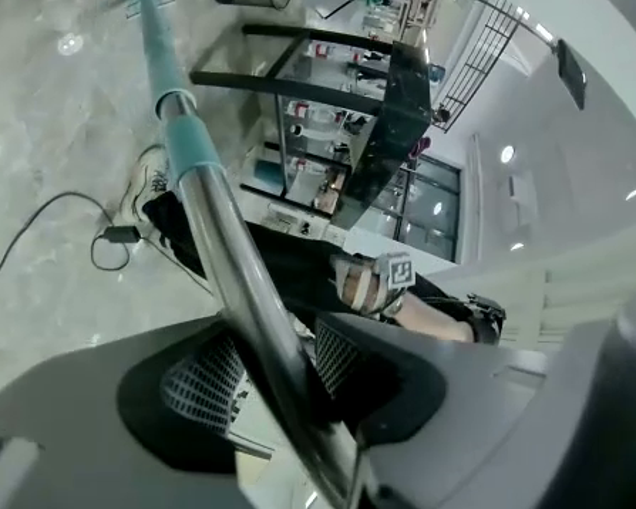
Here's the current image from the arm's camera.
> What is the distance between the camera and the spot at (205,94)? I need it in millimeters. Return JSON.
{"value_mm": 679}
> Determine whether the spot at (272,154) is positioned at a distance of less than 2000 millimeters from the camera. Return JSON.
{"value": true}
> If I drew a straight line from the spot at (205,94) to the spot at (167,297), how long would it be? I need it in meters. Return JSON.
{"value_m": 1.117}
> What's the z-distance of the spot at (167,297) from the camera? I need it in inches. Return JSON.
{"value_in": 42.2}
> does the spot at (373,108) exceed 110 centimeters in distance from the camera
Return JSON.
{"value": false}
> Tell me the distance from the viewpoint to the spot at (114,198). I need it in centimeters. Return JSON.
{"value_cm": 49.8}
